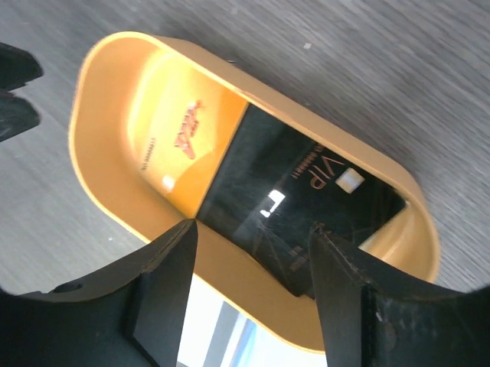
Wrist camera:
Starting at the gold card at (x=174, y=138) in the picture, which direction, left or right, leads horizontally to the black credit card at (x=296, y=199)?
right
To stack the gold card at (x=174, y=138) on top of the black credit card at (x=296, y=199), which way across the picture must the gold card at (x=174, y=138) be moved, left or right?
right
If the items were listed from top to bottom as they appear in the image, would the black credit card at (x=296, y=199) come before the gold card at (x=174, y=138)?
no
